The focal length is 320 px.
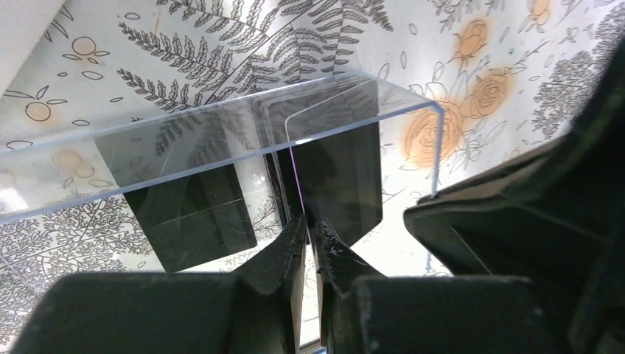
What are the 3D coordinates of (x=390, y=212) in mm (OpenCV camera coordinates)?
(53, 22, 219)

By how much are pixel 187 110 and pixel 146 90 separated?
18 mm

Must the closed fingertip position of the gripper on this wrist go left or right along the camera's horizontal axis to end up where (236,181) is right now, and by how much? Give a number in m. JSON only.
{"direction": "left", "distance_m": 0.039}

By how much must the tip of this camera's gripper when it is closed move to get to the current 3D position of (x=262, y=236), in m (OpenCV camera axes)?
(-0.029, 0.015, 0.045)

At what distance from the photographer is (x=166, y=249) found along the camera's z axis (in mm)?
175

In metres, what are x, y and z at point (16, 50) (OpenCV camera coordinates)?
(-0.108, -0.047, 0.114)

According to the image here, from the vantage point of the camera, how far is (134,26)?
0.405 feet

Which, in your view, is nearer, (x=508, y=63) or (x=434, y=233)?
(x=434, y=233)

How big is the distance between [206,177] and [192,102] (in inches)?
1.47

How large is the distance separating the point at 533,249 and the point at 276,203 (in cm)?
13.0

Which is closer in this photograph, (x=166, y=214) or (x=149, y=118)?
(x=149, y=118)

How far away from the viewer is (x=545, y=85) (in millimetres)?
206

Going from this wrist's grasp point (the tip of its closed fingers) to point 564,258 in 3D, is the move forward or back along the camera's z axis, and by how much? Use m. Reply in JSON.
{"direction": "back", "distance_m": 0.074}

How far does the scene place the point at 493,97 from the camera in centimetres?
19.8

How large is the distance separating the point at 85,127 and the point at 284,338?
0.126 meters

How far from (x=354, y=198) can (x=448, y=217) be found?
0.228 ft

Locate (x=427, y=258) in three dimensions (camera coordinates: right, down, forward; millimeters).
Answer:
(89, 61, 249)

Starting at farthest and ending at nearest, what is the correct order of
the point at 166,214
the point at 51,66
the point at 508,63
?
the point at 508,63
the point at 166,214
the point at 51,66

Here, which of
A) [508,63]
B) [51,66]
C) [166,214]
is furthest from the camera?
[508,63]

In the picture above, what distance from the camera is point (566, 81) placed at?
210 mm

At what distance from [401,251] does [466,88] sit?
0.414 ft

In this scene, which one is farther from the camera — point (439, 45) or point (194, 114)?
point (439, 45)

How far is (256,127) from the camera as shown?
0.438ft

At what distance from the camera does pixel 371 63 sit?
0.162m

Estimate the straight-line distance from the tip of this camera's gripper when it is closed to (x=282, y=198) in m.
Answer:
0.037

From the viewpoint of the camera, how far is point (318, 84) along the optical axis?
0.155m

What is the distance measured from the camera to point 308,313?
24.5 cm
